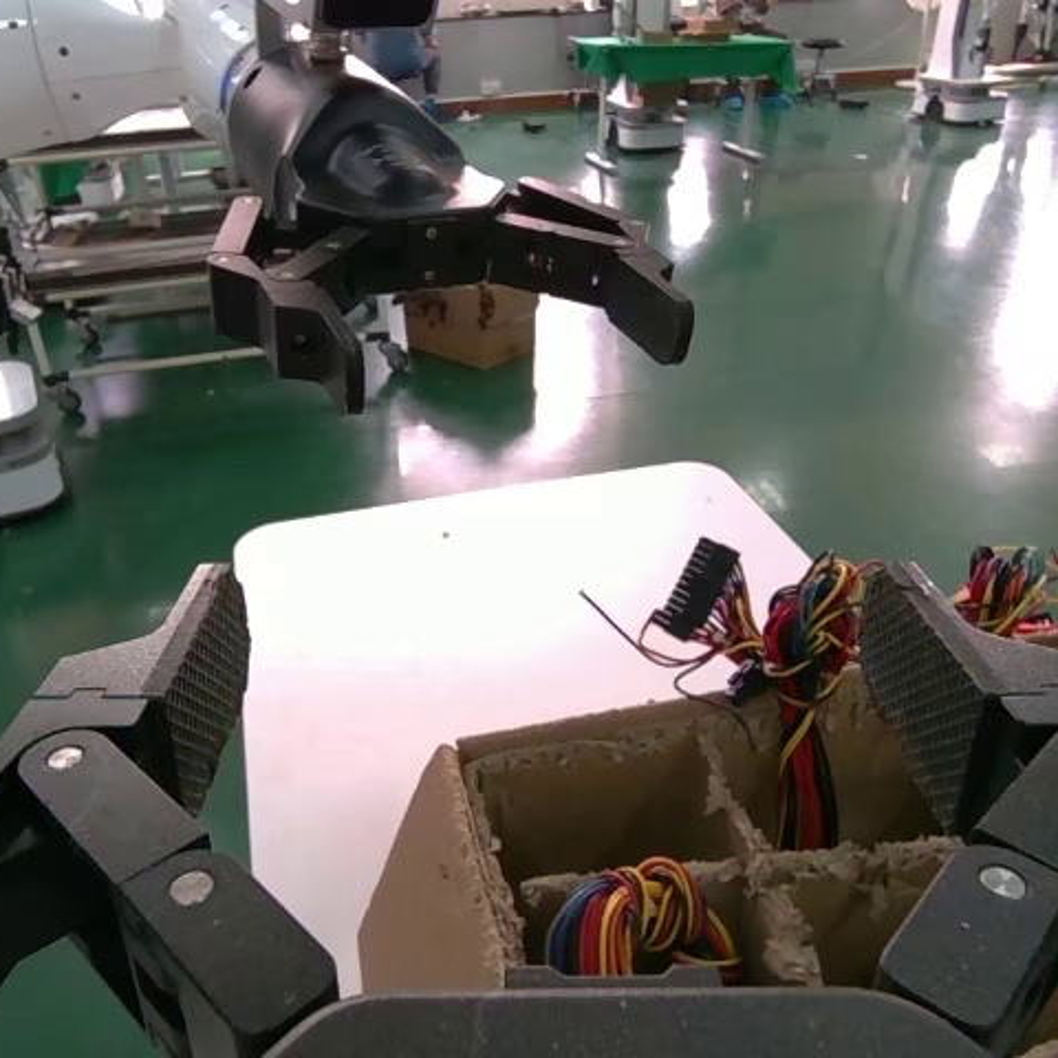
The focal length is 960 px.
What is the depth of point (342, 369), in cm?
38.5
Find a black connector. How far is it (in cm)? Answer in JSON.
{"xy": [708, 571], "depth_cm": 45.8}
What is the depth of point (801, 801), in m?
0.436
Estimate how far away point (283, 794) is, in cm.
71.3
